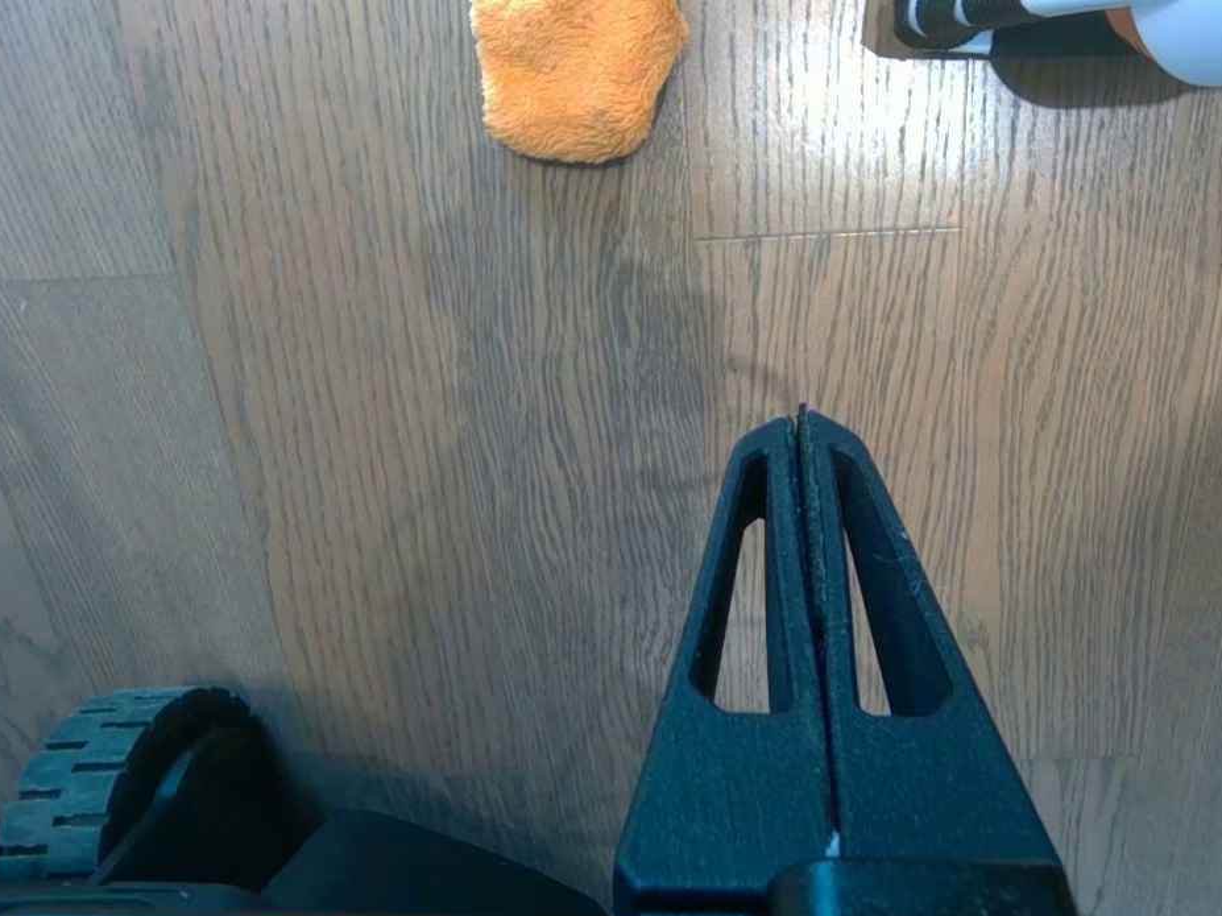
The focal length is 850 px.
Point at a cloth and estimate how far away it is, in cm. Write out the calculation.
Pixel: (578, 73)
Opposite edges: (481, 82), (666, 82)
Size in pixels = 666 - 481 = 185 px
True size ≈ 8.0 cm
Distance = focal length × true size / size in pixels = 850 × 8.0 / 185 = 36.8 cm
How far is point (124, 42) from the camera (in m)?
0.379
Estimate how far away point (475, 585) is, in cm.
47.3
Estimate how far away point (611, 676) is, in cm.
49.3
